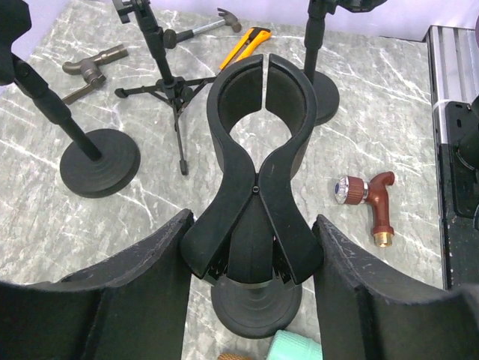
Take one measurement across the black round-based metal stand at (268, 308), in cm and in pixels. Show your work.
Physical size ~ 9.9 cm
Edges: (213, 306), (298, 310)
Size in the image = sqrt((298 - 213)**2 + (310 - 306)**2) = 85 px
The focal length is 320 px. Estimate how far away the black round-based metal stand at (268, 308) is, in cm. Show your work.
Depth = focal length * physical size / size in the image = 320 * 9.9 / 85 = 37.3 cm
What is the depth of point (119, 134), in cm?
48.0
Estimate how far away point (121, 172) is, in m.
0.45
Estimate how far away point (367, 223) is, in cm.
43.5
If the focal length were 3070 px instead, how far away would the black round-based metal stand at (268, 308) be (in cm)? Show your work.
Depth = focal length * physical size / size in the image = 3070 * 9.9 / 85 = 357.6 cm
